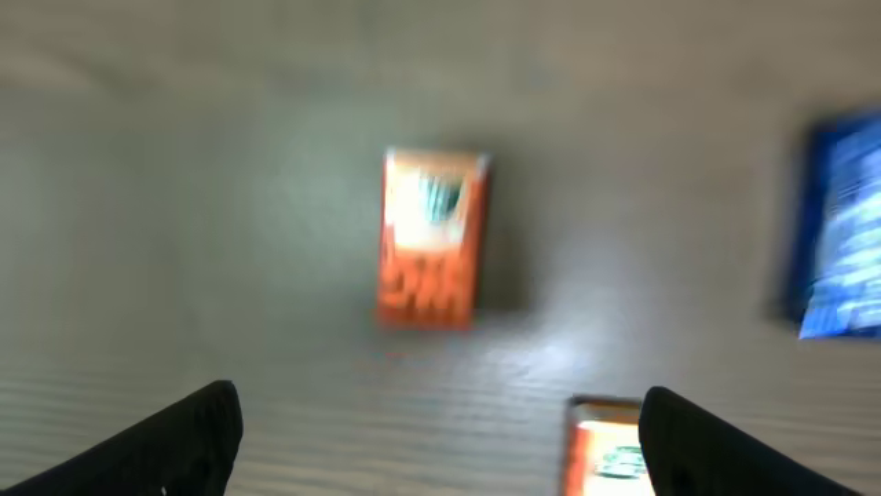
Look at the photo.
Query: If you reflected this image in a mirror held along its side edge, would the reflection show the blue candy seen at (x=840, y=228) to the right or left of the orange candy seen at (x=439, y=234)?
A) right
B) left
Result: B)
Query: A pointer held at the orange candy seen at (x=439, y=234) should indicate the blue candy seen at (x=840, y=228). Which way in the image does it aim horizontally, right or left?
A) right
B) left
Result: A)
